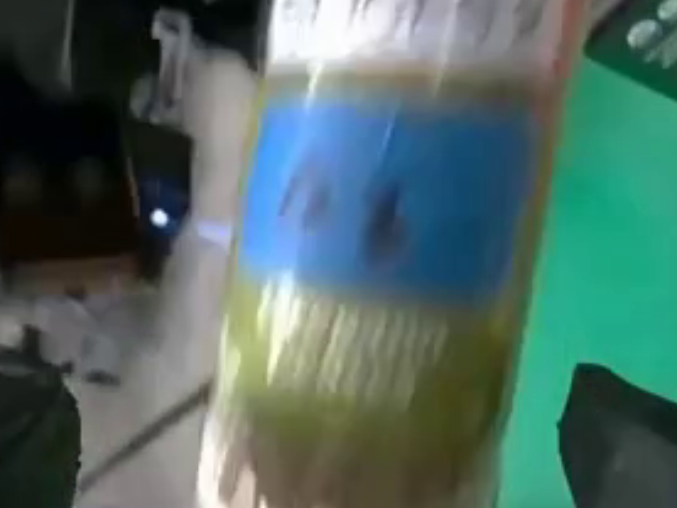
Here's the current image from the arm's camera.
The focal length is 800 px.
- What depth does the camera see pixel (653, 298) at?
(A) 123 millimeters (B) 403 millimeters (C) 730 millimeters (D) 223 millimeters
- B
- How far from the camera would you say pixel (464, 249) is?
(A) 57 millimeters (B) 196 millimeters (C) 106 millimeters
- C
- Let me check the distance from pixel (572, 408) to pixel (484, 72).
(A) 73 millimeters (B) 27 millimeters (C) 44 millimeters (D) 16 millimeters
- C
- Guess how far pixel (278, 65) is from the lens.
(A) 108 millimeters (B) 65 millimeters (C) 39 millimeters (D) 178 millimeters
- A
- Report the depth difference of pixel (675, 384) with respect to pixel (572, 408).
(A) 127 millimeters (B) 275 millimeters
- B
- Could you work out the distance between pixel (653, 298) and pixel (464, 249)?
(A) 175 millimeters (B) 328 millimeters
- B
